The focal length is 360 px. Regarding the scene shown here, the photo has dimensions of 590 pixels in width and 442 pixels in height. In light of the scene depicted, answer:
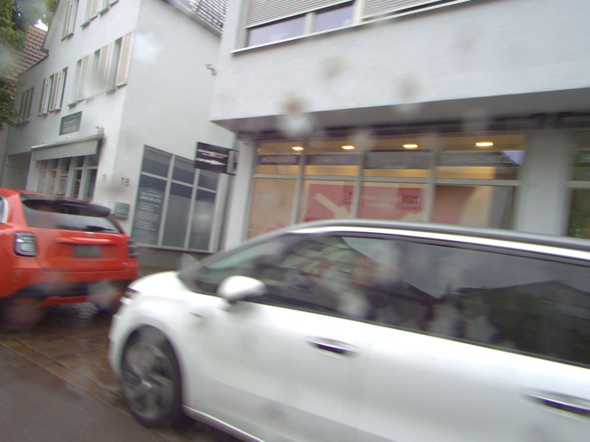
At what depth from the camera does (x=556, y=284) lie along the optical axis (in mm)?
1717

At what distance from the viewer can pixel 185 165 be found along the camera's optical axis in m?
11.6

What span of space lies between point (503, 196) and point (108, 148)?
31.2 feet

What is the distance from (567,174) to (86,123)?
11.7m

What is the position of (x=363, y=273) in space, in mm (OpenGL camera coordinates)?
(396, -293, -2106)

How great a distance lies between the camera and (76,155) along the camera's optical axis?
10519mm

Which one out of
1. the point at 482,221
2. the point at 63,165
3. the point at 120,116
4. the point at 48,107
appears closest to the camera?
the point at 482,221

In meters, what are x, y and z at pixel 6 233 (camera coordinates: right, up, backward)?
(-3.08, -0.13, -3.81)

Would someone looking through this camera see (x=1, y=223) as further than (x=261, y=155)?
No

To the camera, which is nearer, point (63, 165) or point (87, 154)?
point (87, 154)

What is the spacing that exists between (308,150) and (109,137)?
19.7 ft

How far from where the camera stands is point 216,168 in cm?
753

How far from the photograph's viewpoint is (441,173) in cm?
632

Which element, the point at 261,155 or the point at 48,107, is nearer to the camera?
the point at 261,155

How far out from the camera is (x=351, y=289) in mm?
3582

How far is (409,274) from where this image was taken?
1.97 m

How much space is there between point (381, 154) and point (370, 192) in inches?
43.0

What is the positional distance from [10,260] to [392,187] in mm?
5732

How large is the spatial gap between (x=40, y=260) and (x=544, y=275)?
175 inches

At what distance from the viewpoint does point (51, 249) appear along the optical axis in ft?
13.0

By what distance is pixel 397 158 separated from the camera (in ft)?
19.1

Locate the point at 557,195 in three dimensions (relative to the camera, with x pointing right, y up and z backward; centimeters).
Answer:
(328, 30, -464)

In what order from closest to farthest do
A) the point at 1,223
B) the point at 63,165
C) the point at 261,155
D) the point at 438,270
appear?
the point at 438,270
the point at 1,223
the point at 261,155
the point at 63,165
